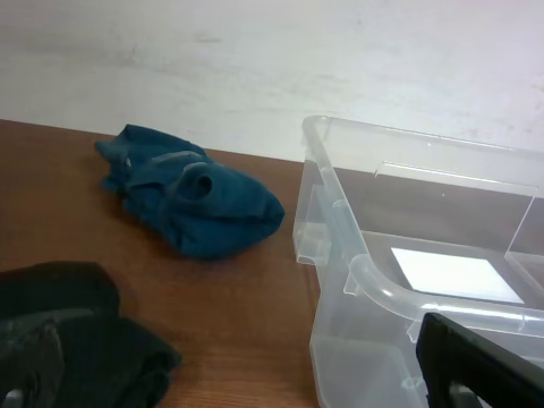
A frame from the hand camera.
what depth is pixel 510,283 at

0.440 m

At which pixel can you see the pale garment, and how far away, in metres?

Not in view

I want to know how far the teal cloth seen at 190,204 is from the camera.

0.353 m

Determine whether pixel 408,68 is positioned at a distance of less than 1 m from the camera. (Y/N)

Y

